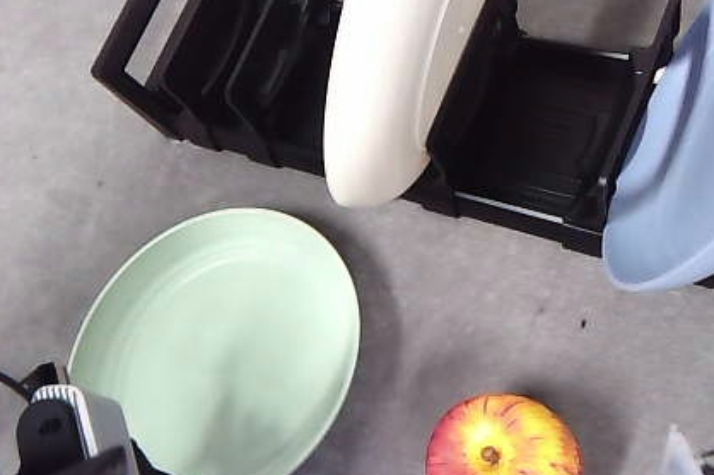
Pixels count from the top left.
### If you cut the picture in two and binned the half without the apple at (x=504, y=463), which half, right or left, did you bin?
left

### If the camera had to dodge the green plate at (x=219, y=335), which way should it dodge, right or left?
right

